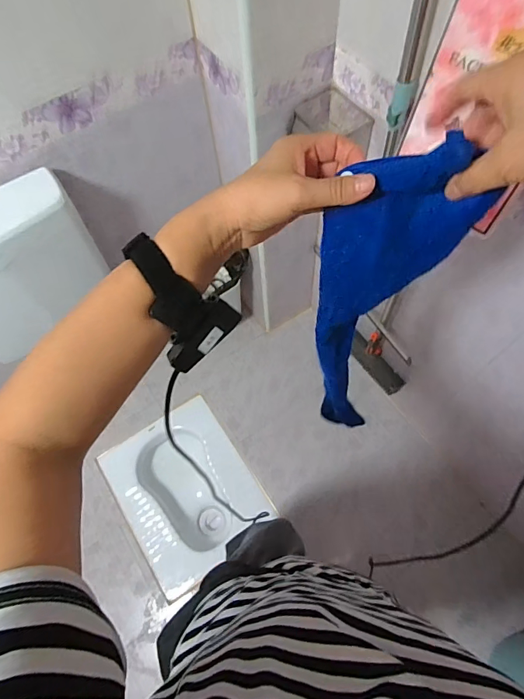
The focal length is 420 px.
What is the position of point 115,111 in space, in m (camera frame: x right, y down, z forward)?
(-0.291, -0.473, 0.832)

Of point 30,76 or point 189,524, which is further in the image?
point 189,524

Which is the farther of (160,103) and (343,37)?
(160,103)

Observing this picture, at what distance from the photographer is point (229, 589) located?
0.495m

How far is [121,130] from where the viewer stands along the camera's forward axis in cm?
86.3

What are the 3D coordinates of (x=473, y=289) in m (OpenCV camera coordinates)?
(0.412, -0.116, 0.815)

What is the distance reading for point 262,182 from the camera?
0.292m

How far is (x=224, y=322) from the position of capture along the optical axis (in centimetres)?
35.1

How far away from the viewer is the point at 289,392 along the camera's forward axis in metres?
1.437

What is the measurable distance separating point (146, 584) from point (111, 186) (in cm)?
110.4

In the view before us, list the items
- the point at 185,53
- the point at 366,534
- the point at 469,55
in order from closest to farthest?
the point at 469,55 < the point at 185,53 < the point at 366,534

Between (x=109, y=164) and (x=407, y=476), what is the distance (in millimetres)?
1231

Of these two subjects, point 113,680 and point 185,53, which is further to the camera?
point 185,53

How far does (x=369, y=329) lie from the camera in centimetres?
129.1

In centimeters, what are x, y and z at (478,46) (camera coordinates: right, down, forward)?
(23.3, -32.6, 45.0)

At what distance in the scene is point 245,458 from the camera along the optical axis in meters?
1.401

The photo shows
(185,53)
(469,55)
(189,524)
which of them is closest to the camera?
(469,55)

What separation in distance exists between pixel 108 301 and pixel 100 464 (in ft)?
4.000

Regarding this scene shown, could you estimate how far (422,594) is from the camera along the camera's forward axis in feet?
3.999

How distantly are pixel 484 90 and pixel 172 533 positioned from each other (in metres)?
1.399

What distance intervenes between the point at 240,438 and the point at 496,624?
0.888 metres

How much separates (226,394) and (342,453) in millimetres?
442

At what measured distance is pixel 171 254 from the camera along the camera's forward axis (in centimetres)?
29.7
